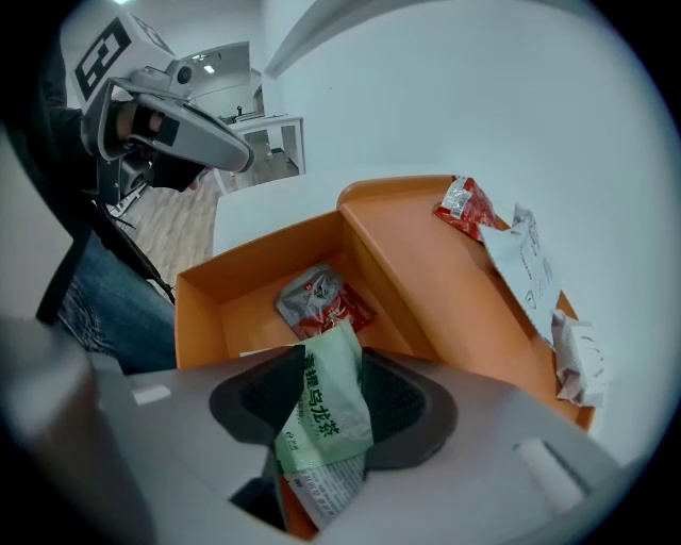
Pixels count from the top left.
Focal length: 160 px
<question>Is point 435,377 further away from the camera than the red-and-silver packet at 318,300? Write 1 for yes and 0 for no.</question>
<answer>0</answer>
<question>How much is the distance from the red-and-silver packet at 318,300 to the red packet at 465,202 in inches? A rough figure will do. Just the number.</question>
<answer>6</answer>
<question>Depth comparison between point 201,251 and the red packet at 465,202: which is farther?</question>
<answer>point 201,251</answer>
<question>I'd like the distance from the camera to point 344,148. Measure in inches. A rough figure will do. Just the number.</question>
<answer>34</answer>
<question>Where along the depth axis is point 469,164, counting from the camera in inches? A rough figure will do. Just the number.</question>
<answer>13</answer>
<question>how far away is point 349,207 from the camera in this shot
Measure in inches. A rough figure will do. Just the number.</question>
<answer>4</answer>
<question>Estimate the distance from the camera to point 463,184. Measure in inches. A rough figure will do. Just the number.</question>
<answer>4</answer>
